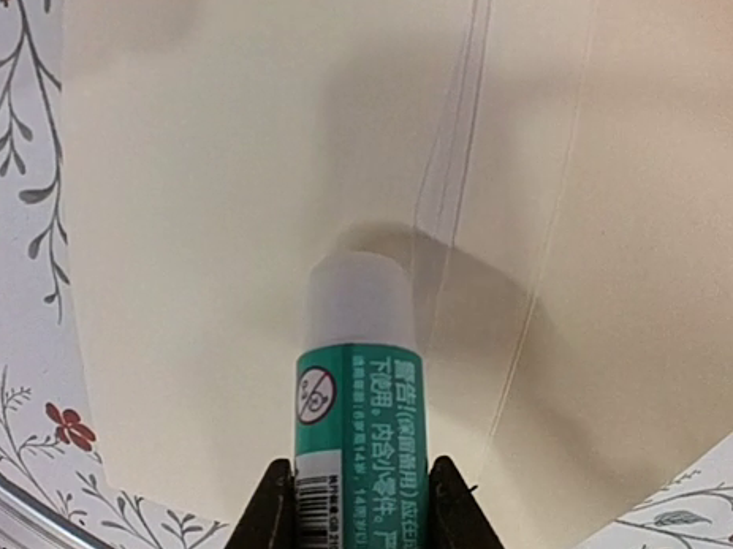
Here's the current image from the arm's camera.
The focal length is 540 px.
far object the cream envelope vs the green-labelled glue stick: the cream envelope
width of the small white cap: 1.9 centimetres
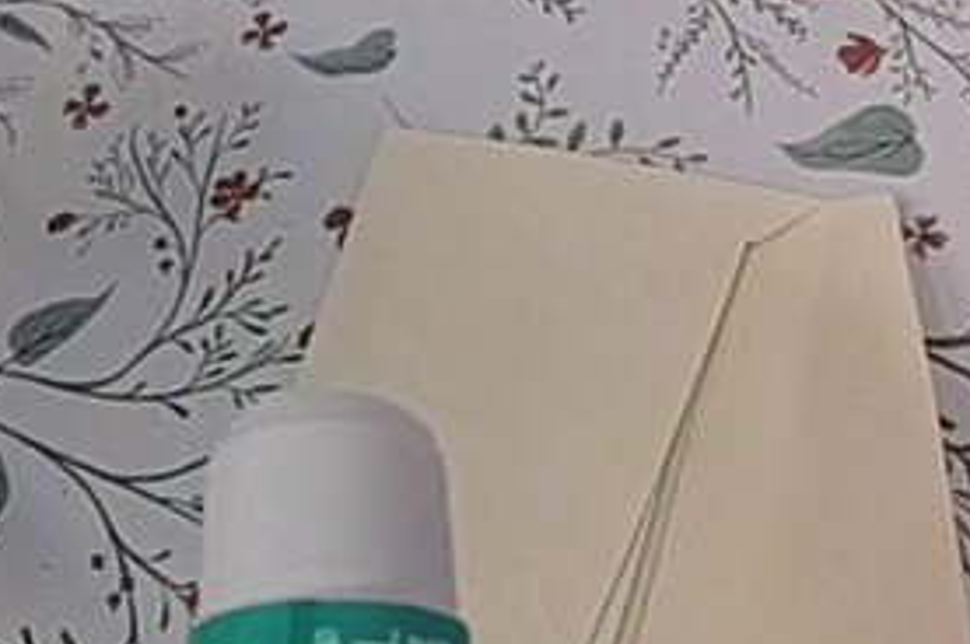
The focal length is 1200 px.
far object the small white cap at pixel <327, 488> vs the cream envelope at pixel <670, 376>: the cream envelope
